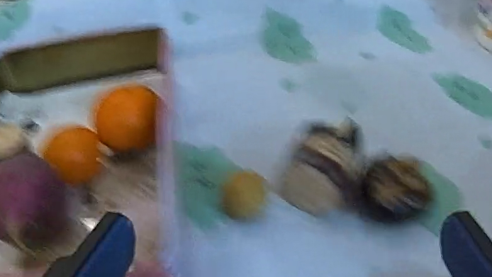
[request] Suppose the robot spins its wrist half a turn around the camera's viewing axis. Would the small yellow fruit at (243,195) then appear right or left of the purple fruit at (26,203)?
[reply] Left
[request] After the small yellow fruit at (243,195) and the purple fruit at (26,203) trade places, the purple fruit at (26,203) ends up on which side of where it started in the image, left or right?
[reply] Right
